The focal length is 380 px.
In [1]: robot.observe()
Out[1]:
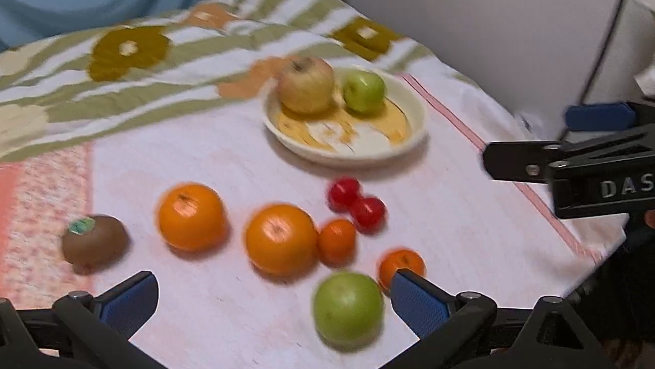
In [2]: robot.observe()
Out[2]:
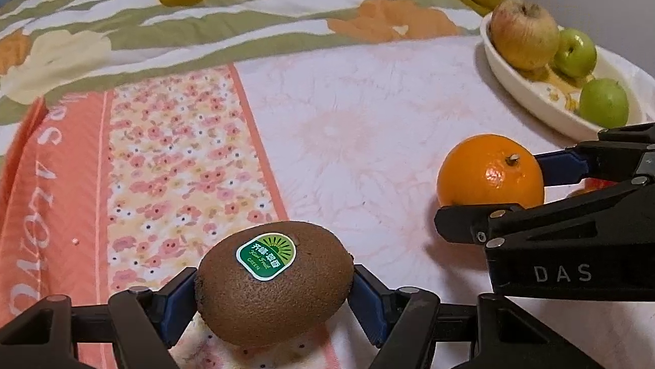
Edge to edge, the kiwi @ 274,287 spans 0.04 m.
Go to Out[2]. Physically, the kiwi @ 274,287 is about 0.06 m in length.
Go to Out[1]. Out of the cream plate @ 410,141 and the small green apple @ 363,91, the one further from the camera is the small green apple.
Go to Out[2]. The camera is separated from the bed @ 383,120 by 0.26 m.
